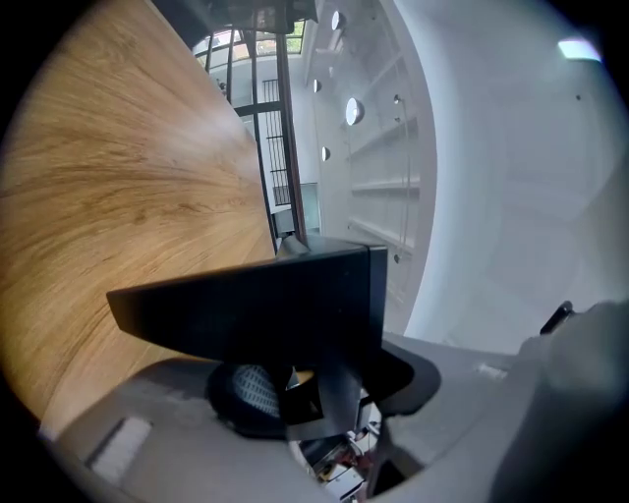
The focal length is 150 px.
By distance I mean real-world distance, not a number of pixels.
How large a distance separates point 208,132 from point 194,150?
0.09m

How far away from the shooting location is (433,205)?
110.9cm

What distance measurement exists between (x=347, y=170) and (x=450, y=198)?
5149mm

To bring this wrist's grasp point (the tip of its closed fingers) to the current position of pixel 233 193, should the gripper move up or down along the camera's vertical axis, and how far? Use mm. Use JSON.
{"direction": "up", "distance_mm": 239}

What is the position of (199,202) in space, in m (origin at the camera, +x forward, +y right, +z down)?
(0.231, -0.227, -0.097)

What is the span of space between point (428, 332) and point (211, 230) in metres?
3.05

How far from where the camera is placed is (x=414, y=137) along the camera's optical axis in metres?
2.13

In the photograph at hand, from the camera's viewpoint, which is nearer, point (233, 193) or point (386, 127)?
point (233, 193)

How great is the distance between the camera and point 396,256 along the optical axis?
283.3 cm

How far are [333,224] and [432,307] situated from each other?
5289 mm

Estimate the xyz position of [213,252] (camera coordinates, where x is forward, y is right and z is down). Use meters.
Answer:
(0.275, -0.218, -0.002)

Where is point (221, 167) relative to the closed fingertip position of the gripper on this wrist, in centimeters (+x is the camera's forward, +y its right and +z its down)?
(21.1, -26.3, -28.3)

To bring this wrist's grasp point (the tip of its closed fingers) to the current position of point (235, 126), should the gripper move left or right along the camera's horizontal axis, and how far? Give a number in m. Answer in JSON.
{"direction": "left", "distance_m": 0.301}

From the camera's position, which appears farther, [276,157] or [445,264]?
[276,157]

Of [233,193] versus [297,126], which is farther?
[297,126]

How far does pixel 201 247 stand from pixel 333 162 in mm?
6309

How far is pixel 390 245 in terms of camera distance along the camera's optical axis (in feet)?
12.45

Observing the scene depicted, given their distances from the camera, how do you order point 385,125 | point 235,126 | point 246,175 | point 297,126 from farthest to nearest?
1. point 297,126
2. point 385,125
3. point 246,175
4. point 235,126

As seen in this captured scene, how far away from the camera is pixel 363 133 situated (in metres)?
3.80

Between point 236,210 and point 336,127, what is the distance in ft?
20.74

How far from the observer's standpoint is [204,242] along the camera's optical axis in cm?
24.7

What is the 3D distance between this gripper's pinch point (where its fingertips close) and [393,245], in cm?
393.7

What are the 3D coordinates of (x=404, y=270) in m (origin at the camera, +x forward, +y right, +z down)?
(3.308, 2.098, 0.410)

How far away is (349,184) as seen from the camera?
5721mm

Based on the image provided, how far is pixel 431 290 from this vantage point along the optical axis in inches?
61.04

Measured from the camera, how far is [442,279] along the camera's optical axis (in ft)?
5.05

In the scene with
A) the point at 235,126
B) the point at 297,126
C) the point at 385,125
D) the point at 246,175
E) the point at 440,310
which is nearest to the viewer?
the point at 235,126
